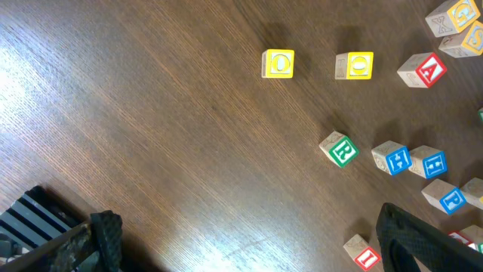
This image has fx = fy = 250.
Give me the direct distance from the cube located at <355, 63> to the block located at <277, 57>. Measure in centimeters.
about 9.0 centimeters
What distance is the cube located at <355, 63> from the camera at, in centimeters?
about 27.8 centimeters
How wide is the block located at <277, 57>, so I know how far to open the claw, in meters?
about 0.035 meters
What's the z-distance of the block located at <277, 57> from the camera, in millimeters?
about 269 millimeters
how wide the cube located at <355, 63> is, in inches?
about 1.6 inches
